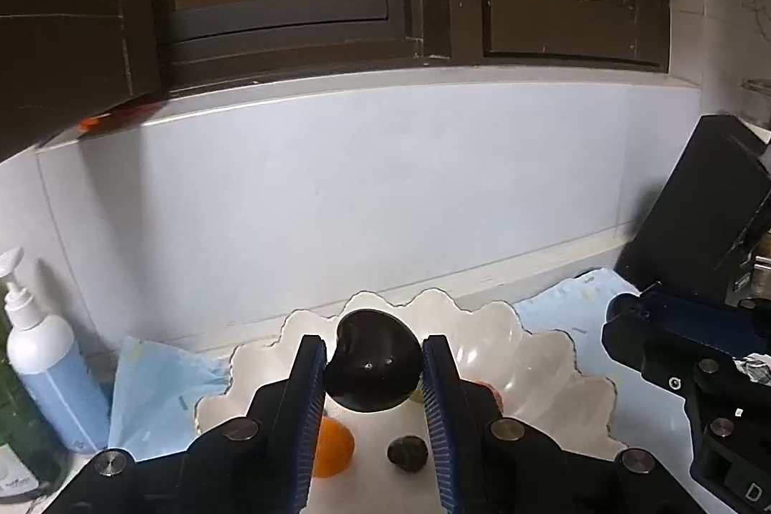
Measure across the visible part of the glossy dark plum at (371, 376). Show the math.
True size ≈ 2.8 cm
Edges: (361, 412), (390, 314)
Size in the image = √((390 − 361)² + (412 − 314)²) = 102 px
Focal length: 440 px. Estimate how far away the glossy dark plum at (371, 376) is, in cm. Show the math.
Depth = focal length × true size / size in the image = 440 × 2.8 / 102 = 12.1 cm
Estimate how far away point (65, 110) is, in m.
0.171
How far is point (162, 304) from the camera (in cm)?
33.8
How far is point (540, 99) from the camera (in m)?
0.391
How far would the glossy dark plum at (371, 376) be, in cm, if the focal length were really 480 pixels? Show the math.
Depth = focal length × true size / size in the image = 480 × 2.8 / 102 = 13.2 cm
